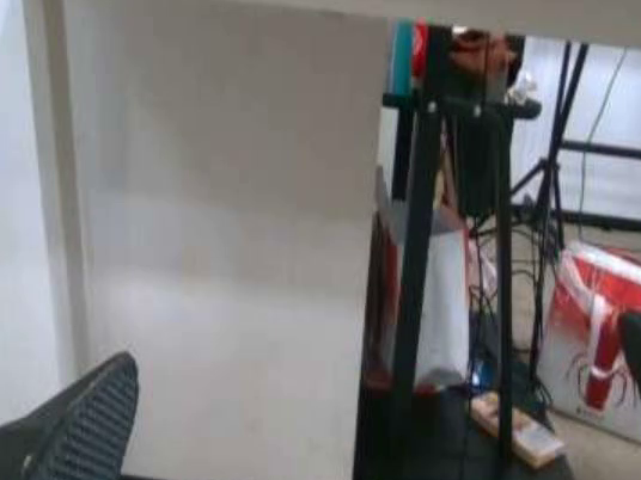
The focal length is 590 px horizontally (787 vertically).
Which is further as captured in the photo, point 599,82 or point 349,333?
point 599,82

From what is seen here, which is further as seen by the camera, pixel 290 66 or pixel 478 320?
pixel 478 320

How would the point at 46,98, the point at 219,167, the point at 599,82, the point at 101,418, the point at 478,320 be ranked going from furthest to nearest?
the point at 599,82 → the point at 478,320 → the point at 219,167 → the point at 46,98 → the point at 101,418

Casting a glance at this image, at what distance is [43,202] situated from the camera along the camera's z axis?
2.560 feet

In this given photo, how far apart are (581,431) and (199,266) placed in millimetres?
958

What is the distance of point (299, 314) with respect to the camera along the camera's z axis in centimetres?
90.3

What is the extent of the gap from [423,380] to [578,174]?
210.0 centimetres

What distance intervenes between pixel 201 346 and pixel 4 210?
0.343 m

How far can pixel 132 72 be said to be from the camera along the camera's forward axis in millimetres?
843

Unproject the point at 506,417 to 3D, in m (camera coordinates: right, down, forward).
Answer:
(0.347, 0.248, 1.053)

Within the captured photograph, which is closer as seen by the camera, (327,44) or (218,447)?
(327,44)

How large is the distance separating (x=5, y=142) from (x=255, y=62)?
1.289 feet

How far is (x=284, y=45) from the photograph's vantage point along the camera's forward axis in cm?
82.2

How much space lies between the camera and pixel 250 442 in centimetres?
95.9

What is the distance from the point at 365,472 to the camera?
102.4 cm

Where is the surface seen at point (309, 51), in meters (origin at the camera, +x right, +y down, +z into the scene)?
(-0.013, -0.193, 0.821)

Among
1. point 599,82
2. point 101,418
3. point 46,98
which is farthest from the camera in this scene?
point 599,82

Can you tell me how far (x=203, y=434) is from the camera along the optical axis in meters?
0.961

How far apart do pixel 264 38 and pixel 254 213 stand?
18.8cm

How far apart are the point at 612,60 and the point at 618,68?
0.044 metres

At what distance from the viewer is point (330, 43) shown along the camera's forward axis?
818mm

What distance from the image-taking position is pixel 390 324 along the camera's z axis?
1.167m

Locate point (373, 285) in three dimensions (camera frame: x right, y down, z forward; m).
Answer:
(0.113, 0.074, 1.188)
